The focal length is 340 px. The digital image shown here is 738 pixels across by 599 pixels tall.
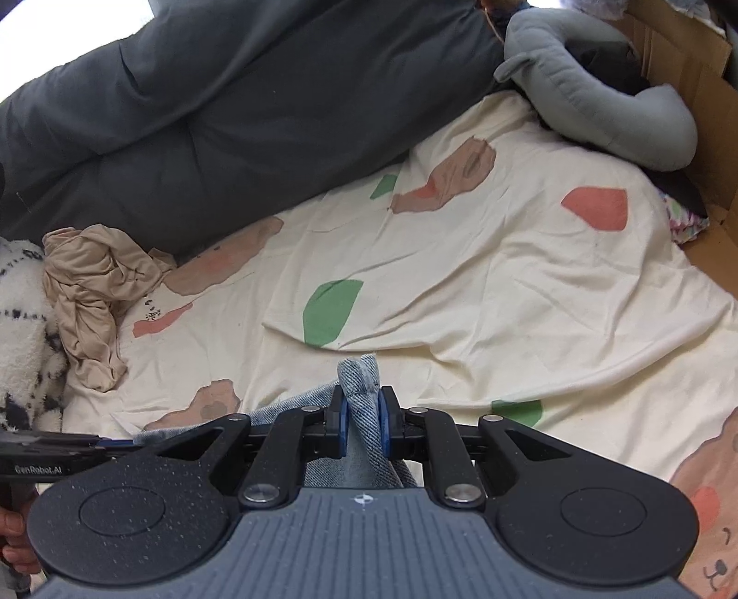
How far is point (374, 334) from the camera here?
11.74 inches

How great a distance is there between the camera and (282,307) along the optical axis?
1.135ft

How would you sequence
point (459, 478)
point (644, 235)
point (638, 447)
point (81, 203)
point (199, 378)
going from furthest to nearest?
point (81, 203) → point (199, 378) → point (644, 235) → point (638, 447) → point (459, 478)

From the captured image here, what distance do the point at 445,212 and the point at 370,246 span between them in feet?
0.295

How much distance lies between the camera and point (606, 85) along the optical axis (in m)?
0.262

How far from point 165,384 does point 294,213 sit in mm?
282

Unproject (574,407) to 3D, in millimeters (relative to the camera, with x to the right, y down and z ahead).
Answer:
(156, 68, 214)

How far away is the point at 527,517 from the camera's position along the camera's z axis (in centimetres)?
4.9

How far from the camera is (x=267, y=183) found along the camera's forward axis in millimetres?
441

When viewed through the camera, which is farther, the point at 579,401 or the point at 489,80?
the point at 489,80

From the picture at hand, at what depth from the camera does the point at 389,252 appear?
347mm

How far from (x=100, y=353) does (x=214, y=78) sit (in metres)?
0.398

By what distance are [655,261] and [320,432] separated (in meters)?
0.341

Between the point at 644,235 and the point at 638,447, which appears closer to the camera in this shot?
the point at 638,447

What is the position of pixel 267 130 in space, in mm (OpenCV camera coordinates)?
(-129, -245, 394)

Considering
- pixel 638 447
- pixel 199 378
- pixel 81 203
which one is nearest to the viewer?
pixel 638 447

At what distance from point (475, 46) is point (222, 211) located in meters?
0.427

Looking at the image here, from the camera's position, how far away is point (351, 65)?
1.140ft

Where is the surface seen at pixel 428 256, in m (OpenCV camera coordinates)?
(0.061, -0.056, 0.325)

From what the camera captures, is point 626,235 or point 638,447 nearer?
point 638,447

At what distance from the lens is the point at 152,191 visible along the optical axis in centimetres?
41.5

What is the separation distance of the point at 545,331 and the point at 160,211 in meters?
0.518

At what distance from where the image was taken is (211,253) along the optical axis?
0.472 metres
